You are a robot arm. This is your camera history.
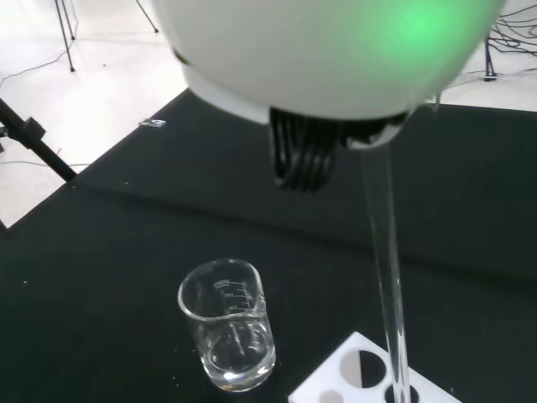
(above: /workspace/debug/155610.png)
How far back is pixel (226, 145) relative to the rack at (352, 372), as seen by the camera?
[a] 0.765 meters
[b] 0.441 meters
b
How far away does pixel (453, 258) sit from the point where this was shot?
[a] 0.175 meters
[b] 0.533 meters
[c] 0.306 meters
b
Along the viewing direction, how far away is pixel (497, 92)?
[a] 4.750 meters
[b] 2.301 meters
b
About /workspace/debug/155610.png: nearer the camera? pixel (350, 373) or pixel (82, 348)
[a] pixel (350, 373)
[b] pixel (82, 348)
a
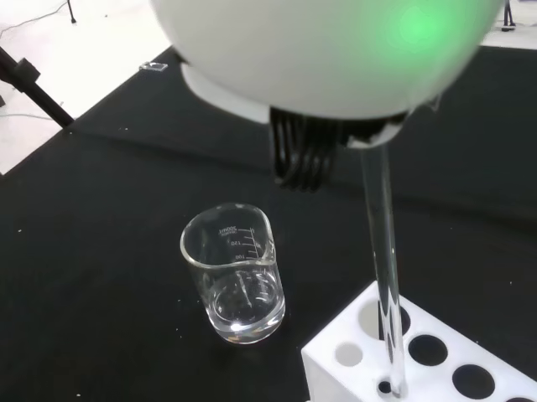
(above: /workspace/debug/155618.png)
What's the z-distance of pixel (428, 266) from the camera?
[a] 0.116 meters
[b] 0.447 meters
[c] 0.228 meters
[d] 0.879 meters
b
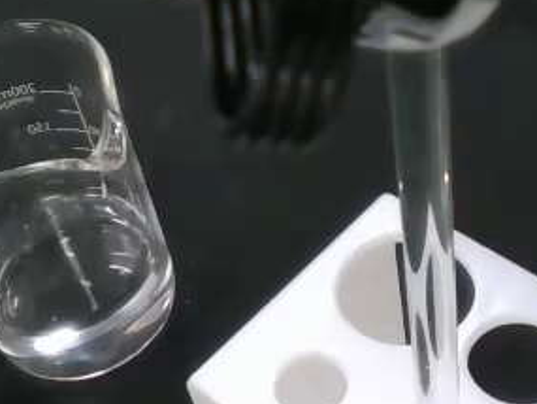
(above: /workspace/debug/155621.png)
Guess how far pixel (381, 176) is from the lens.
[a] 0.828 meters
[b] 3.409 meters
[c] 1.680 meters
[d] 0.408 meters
d
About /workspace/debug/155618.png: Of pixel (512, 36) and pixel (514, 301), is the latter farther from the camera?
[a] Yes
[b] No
b
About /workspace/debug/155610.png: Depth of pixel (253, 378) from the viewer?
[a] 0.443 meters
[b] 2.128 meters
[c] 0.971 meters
a
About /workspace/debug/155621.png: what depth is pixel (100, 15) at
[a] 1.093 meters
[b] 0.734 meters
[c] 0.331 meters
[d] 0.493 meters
d
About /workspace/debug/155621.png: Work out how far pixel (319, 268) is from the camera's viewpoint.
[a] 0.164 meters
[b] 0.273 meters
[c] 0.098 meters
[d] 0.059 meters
b
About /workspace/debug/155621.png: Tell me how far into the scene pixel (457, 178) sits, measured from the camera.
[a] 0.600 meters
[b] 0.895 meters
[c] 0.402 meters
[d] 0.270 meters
c
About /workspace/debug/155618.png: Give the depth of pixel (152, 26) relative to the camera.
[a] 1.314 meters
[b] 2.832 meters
b
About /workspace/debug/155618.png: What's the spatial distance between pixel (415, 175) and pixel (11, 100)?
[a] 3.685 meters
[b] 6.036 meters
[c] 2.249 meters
c
